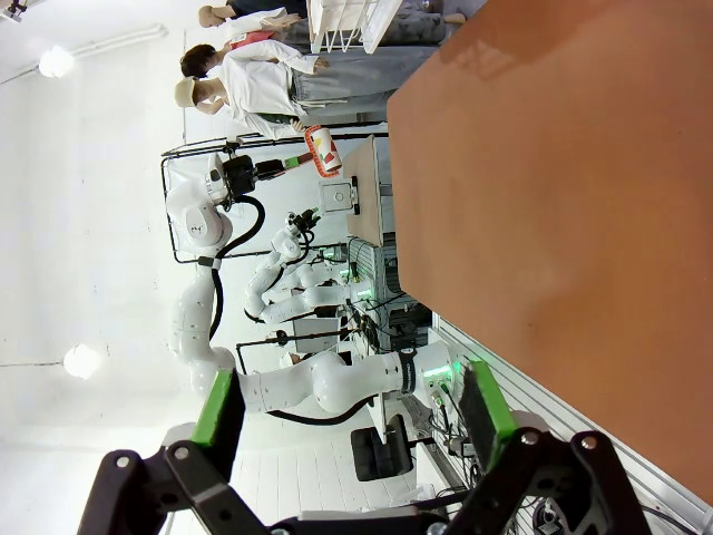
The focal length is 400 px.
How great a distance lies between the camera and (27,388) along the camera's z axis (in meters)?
3.339

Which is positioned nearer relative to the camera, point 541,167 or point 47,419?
point 541,167

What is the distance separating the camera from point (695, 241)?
0.859 ft

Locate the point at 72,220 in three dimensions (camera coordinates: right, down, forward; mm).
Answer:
(-2810, -546, 3271)

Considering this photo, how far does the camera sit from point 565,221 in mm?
456

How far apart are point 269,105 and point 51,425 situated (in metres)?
3.812

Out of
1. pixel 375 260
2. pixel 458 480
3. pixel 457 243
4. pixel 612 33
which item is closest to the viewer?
pixel 612 33

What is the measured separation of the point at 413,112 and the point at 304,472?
11.695ft

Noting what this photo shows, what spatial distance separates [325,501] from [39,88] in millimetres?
5103

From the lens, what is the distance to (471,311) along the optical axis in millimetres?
773

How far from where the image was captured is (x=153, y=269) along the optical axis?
3.500 m

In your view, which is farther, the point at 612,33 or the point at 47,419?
the point at 47,419

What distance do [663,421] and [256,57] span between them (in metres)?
2.013

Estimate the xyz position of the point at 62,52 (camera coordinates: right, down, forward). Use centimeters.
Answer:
(-309.9, -234.1, 294.8)

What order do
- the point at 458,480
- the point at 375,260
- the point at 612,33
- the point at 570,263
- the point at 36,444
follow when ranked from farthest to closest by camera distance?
the point at 36,444 → the point at 375,260 → the point at 458,480 → the point at 570,263 → the point at 612,33

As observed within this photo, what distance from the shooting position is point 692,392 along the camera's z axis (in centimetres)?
26.6

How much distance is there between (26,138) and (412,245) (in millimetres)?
4296

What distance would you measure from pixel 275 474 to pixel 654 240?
390.5 cm

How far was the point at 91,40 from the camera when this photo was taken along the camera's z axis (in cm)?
298.8

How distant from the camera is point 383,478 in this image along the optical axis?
3.527 meters

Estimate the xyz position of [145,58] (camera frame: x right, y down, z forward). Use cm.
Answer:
(-207.7, -212.6, 317.0)

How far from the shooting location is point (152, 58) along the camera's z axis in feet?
10.441
